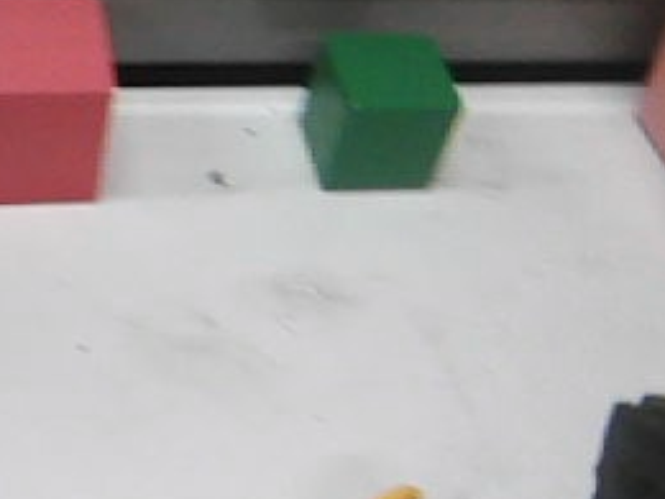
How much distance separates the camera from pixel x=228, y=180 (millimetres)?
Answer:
Approx. 518 mm
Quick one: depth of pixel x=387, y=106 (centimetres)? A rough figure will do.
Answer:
Approx. 50 cm
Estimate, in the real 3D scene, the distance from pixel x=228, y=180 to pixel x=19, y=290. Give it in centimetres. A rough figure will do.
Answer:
Approx. 11 cm
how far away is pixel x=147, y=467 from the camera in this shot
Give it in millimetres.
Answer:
Approx. 414 mm
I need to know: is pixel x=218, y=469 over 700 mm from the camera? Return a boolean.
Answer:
False
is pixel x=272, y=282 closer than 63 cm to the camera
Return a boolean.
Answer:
True
